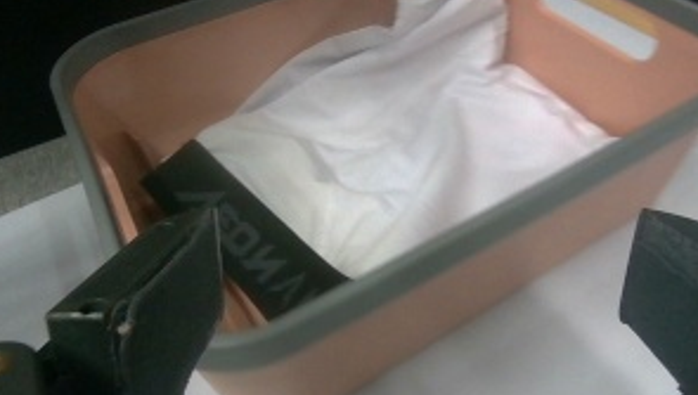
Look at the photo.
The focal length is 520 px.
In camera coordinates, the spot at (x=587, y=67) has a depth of 289 mm.
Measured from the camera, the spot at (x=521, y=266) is 212 mm away.
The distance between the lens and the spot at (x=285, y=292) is 219 mm.
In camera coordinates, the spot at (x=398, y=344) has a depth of 198 mm.
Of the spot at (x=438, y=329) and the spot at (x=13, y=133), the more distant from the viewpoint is the spot at (x=13, y=133).
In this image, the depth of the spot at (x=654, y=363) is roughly 210 mm.
